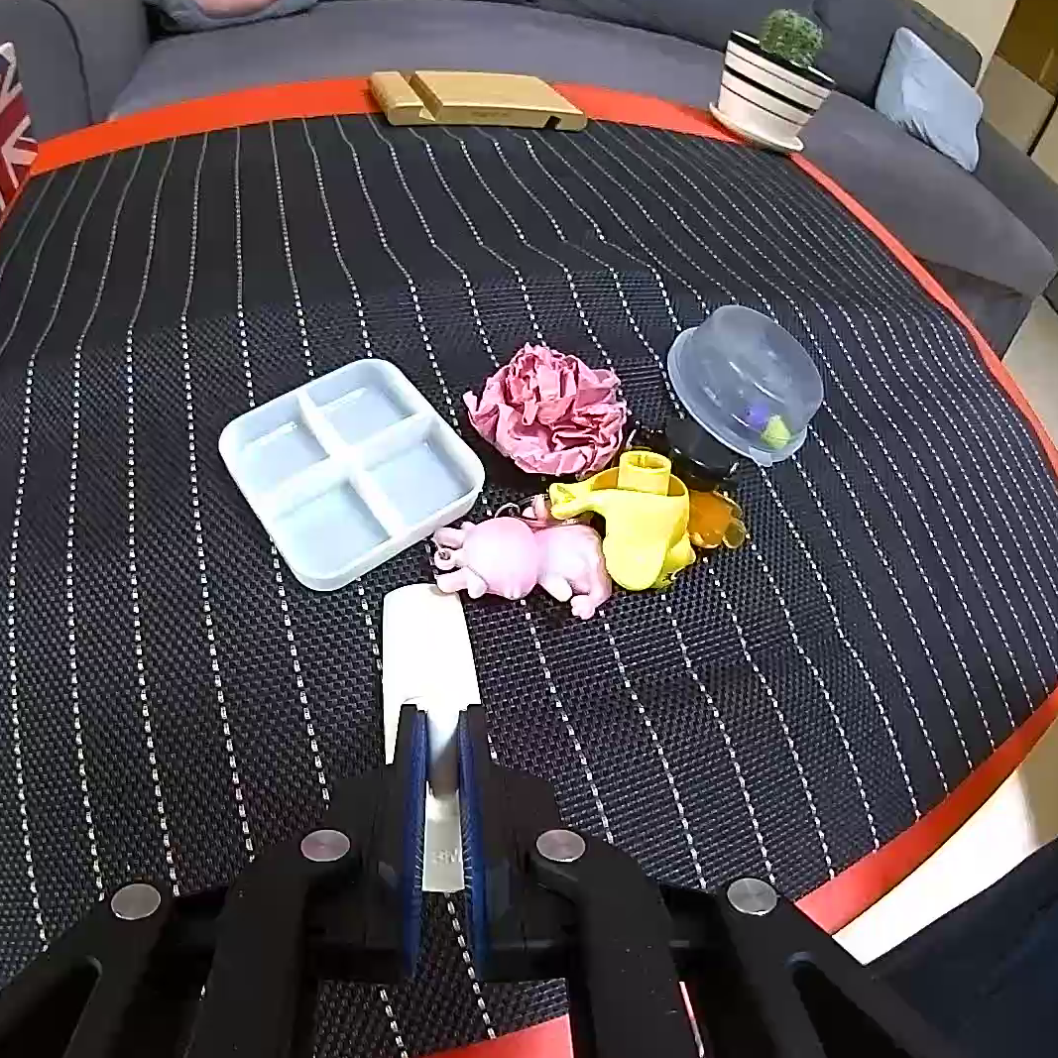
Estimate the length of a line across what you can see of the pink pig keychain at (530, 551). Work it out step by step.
True size ≈ 4.4 cm
Endpoints: (433, 533), (604, 565)
Apparent size = √((604 − 433)² + (565 − 533)²) = 174 px
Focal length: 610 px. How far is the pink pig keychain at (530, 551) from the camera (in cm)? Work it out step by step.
Depth = focal length × true size / apparent size = 610 × 4.4 / 174 = 15.4 cm
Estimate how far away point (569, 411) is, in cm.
15.9
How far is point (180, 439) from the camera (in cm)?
17.0
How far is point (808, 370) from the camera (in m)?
0.18
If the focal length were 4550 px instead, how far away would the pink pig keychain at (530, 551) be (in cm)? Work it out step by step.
Depth = focal length × true size / apparent size = 4550 × 4.4 / 174 = 115.1 cm
